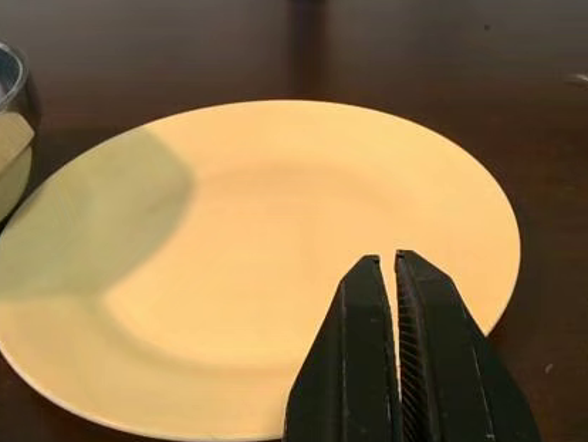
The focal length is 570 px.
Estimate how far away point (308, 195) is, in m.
0.282
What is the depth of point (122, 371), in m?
0.191
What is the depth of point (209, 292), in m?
0.233
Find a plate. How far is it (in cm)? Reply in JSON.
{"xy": [162, 282], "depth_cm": 23.7}
